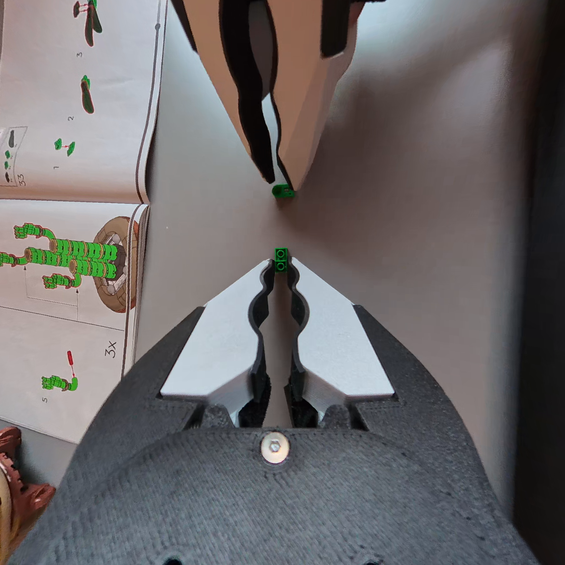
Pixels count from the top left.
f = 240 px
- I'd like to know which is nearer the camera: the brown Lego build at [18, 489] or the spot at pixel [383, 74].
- The spot at pixel [383, 74].
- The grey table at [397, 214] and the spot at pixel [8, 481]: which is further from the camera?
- The spot at pixel [8, 481].
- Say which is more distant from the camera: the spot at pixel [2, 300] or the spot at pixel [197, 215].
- The spot at pixel [2, 300].
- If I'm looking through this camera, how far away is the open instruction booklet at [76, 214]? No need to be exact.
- 19 centimeters.
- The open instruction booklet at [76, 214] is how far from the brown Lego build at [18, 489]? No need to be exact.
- 21 centimeters.
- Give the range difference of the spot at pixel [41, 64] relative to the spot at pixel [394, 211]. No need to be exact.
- 6 centimeters.
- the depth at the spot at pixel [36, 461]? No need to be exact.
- 20 centimeters.
